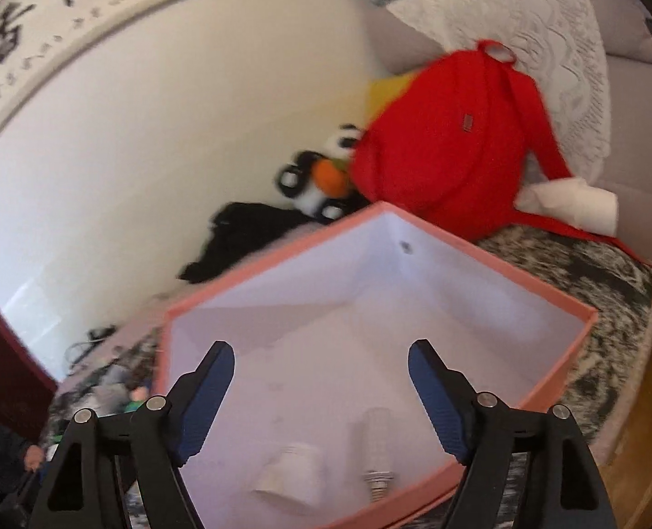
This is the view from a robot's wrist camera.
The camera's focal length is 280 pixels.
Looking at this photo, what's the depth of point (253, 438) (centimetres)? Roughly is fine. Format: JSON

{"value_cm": 27}

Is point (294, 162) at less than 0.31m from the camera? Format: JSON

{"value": false}

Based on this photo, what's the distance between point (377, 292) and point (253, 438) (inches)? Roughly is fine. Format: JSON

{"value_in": 11}

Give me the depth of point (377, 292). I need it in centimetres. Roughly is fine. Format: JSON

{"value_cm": 42}

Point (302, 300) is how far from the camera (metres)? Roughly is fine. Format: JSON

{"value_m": 0.39}

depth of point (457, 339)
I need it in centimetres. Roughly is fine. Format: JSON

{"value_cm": 29}

